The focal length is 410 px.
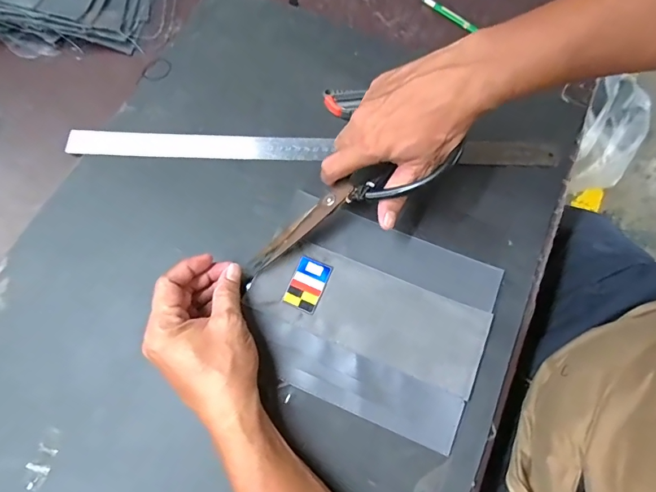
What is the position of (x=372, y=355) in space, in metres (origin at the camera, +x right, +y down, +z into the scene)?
(0.041, 0.099, 0.376)

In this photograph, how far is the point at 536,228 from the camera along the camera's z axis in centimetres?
42.2

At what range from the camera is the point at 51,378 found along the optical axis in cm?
37.2

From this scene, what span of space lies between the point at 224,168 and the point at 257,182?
0.132ft

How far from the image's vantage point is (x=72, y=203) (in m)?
0.433

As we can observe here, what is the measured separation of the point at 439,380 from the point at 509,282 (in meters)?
0.117

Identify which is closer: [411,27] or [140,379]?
[140,379]

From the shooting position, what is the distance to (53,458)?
0.351m

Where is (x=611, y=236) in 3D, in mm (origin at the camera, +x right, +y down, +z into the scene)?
(368, -13, 538)

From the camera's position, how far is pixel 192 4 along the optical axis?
1.717ft

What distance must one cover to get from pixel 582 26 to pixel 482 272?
0.212 m

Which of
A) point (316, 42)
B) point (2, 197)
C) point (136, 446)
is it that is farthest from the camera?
point (316, 42)

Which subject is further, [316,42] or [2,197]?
[316,42]

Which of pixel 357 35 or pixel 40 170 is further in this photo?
pixel 357 35

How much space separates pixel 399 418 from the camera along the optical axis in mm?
359

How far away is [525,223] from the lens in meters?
0.424

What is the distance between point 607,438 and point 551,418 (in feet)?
0.224

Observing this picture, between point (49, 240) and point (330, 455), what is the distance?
34.5 cm

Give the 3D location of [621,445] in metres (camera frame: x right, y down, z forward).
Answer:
(0.208, 0.142, 0.294)

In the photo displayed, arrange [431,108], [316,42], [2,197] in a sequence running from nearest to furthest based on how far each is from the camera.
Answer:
[431,108] → [2,197] → [316,42]

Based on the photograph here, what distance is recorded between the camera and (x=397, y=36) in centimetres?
51.0

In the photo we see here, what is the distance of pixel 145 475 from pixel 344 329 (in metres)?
0.208

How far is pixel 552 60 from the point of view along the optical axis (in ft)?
0.950
